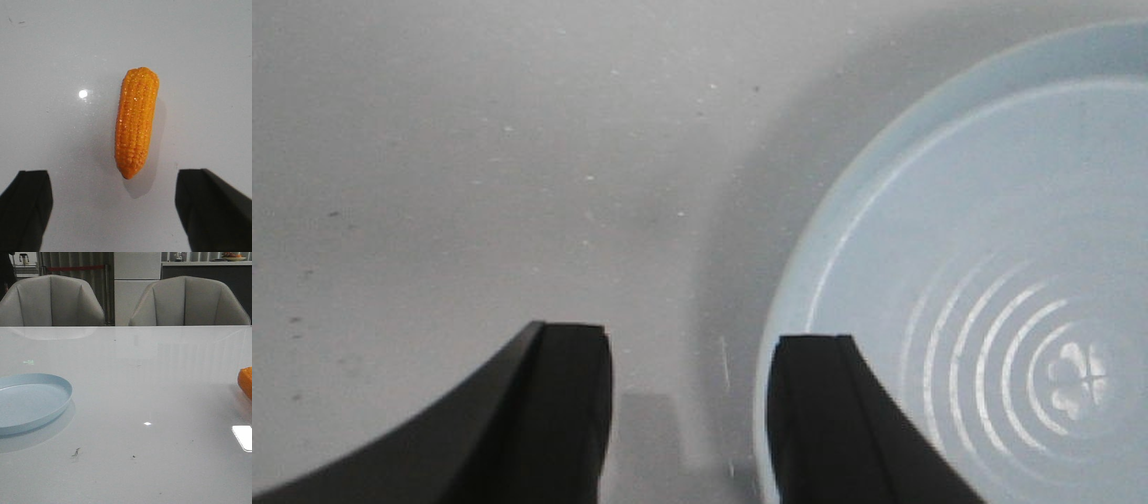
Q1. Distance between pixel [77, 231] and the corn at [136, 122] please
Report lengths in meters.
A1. 0.137 m

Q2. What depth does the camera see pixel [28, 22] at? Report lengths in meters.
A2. 0.412 m

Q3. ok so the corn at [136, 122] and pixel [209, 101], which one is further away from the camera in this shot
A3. pixel [209, 101]

